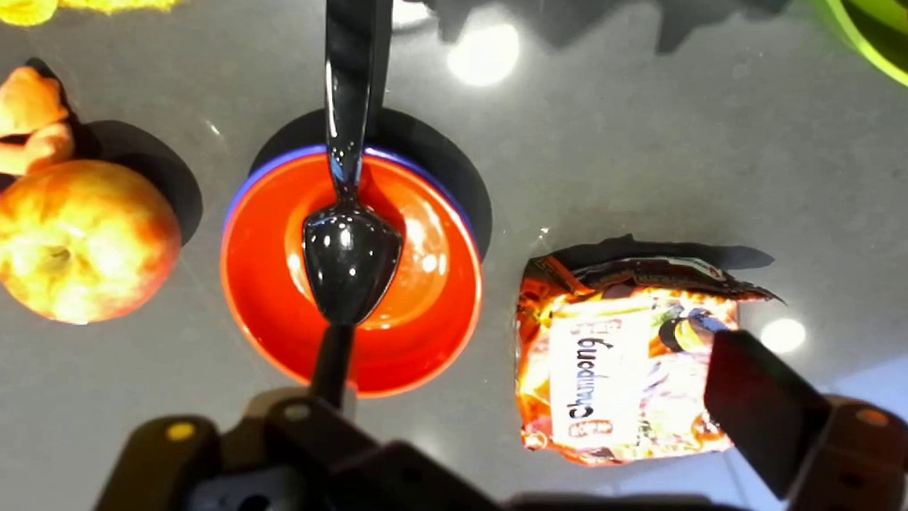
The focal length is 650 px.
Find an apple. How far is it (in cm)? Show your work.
Location: (85, 238)
Opposite edges: (20, 302), (145, 177)
Size in the image = sqrt((145 - 20)**2 + (302 - 177)**2) = 177 px
Physical size ~ 8.8 cm
Distance from the camera = focal length * physical size / size in the image = 650 * 8.8 / 177 = 32.3 cm
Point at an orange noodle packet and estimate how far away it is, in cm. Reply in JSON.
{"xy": [602, 390], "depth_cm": 39.8}
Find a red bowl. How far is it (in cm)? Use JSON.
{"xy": [414, 356], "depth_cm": 36.9}
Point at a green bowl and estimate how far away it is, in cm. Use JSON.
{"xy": [852, 24], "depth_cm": 22.7}
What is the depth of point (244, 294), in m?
0.36
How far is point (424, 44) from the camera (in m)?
0.33
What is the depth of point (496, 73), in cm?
33.3
